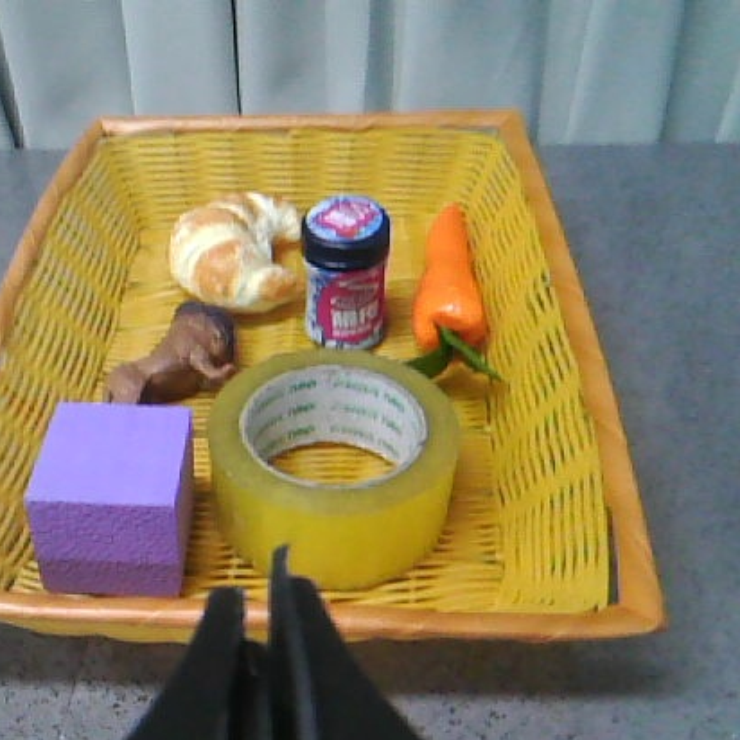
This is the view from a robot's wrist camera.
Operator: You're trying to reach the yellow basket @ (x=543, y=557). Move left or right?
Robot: right
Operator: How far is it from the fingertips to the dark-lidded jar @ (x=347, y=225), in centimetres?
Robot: 37.3 centimetres
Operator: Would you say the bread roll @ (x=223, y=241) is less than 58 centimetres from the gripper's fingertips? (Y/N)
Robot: Y
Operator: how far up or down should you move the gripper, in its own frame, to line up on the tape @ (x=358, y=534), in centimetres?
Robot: 9.9 centimetres down
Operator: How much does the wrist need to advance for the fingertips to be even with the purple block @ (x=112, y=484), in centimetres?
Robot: 21.8 centimetres
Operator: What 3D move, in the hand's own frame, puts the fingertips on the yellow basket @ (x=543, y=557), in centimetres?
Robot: 11.6 centimetres right / 11.2 centimetres down / 22.0 centimetres forward
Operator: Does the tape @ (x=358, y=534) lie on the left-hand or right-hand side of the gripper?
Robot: right
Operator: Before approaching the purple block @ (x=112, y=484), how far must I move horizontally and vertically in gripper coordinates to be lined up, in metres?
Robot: 0.058 metres left / 0.079 metres down
